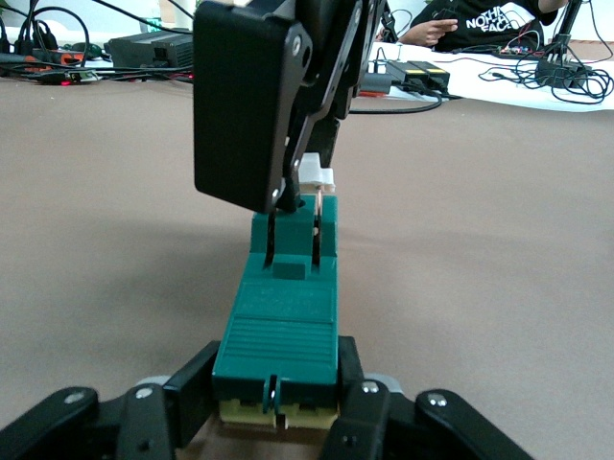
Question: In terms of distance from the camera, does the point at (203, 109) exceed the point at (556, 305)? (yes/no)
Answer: No

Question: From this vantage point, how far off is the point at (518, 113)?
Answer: About 52.1 centimetres

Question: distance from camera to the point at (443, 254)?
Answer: About 23.2 centimetres

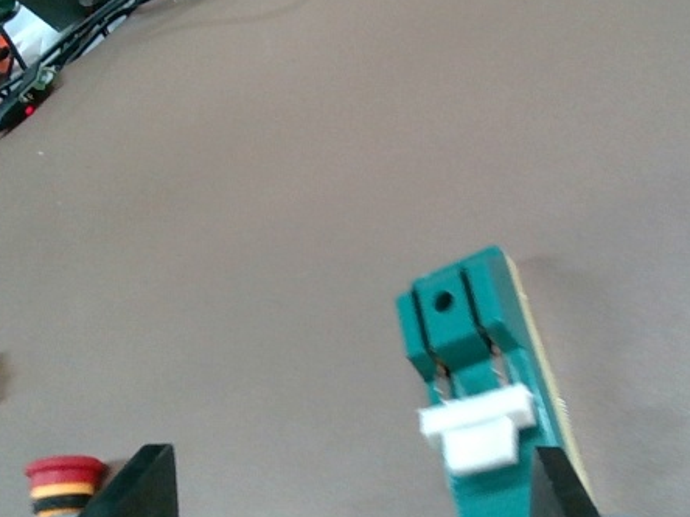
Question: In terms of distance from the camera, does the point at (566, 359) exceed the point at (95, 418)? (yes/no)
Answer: No

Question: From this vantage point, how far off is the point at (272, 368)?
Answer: About 32.0 centimetres

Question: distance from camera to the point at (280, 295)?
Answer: About 33.9 centimetres

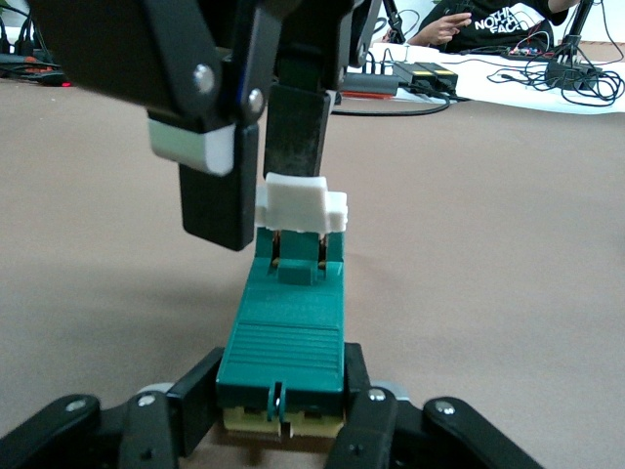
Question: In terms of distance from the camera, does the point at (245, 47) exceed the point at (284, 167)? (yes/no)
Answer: No

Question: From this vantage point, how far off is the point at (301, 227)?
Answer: About 16.3 centimetres

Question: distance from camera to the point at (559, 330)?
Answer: About 18.6 centimetres

